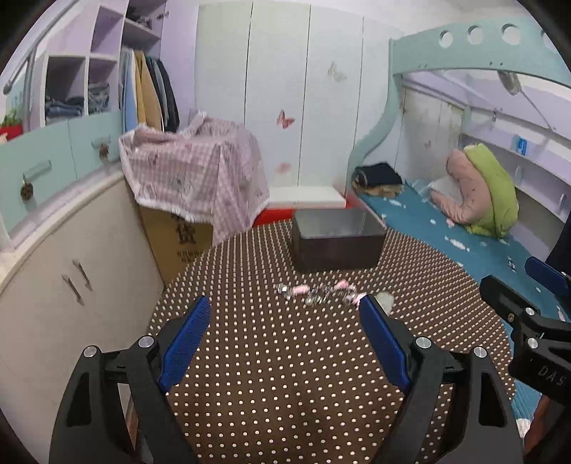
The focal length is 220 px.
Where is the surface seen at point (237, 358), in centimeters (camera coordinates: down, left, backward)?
(13.6, 5.6, -22.1)

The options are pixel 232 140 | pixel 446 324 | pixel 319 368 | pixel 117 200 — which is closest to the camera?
pixel 319 368

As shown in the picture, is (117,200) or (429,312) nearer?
(429,312)

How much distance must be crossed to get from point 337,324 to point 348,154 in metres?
1.545

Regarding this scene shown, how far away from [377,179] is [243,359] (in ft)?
4.745

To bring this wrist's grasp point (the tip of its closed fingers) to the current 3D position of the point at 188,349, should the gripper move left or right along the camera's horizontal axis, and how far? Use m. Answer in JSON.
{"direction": "left", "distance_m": 0.042}

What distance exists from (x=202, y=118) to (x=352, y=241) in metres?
1.292

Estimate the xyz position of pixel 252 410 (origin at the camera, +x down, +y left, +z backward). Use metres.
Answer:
(0.172, 0.035, -0.171)

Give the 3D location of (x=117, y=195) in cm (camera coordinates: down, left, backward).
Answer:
(-17.7, 68.6, -69.1)

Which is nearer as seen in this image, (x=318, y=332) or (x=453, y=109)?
(x=318, y=332)

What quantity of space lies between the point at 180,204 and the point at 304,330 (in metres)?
0.752

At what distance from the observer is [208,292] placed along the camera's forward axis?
12.08 inches

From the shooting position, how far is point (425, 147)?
4.992ft

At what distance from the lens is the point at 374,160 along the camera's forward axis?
1574 millimetres

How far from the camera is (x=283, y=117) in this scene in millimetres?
1366

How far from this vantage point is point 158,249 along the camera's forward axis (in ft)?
3.215

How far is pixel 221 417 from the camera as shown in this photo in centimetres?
15.8

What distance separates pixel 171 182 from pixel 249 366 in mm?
799

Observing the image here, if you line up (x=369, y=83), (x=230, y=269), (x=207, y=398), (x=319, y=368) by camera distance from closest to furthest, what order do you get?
(x=207, y=398), (x=319, y=368), (x=230, y=269), (x=369, y=83)

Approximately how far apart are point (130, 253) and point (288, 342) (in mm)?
897

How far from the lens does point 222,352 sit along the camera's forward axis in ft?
0.741

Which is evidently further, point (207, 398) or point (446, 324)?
point (446, 324)

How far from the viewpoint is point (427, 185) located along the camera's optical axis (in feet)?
5.018

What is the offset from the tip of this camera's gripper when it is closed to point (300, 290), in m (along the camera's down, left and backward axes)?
(0.037, -0.020, -0.181)

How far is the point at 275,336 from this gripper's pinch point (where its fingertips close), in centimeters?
14.7

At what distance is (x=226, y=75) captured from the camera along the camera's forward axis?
3.757 feet

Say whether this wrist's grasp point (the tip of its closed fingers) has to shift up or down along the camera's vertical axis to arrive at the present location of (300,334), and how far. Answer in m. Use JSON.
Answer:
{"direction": "down", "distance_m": 0.082}
